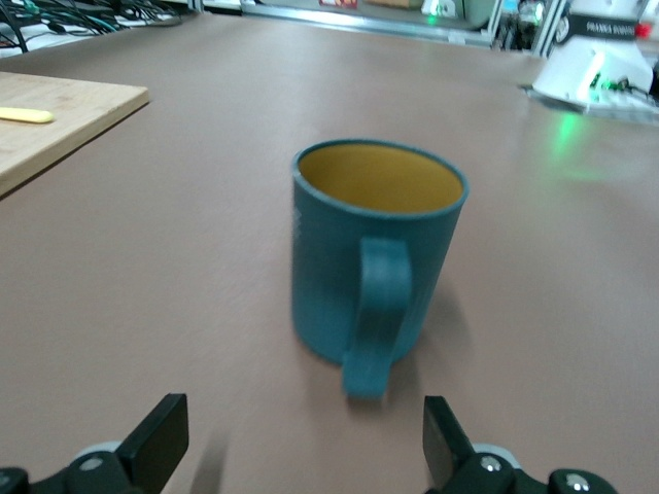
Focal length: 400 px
The side-to-side move that centers the gripper on the cup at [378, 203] is 1.4 in right.
Measured in the wrist cam image, the cup's vertical distance from the end effector's aim line is 3.3 in up.
